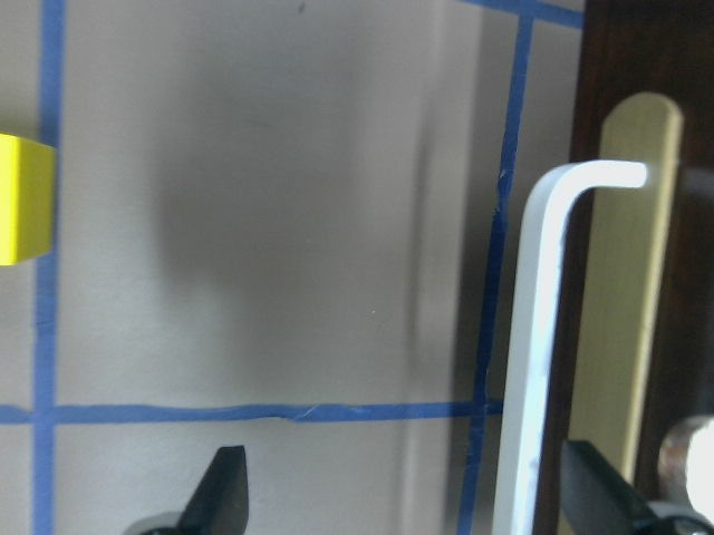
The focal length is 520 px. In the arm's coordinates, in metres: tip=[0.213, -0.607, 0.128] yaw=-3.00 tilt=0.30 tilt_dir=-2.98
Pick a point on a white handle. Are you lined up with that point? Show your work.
White handle: at (556, 192)
Spot straight below the gripper: (311, 348)
Error right in the picture ≈ 0.064 m
Error up in the picture ≈ 0.080 m
Picture right, in the arm's axes = (cos(yaw), sin(yaw)) = (cos(-3.00), sin(-3.00)) = (-0.990, -0.141)
Picture up, in the arm's axes = (-sin(yaw), cos(yaw)) = (0.141, -0.990)
Move = error right × picture right + error up × picture up = 0.064 × (-0.990, -0.141) + 0.080 × (0.141, -0.990) = (-0.052, -0.088) m
New position = tip + move = (0.213, -0.607) + (-0.052, -0.088) = (0.161, -0.695) m
Distance to move = √((-0.052)² + (-0.088)²) = 0.102 m
Lined up (within 0.02 m)? 0.102 ≥ 0.02, so no
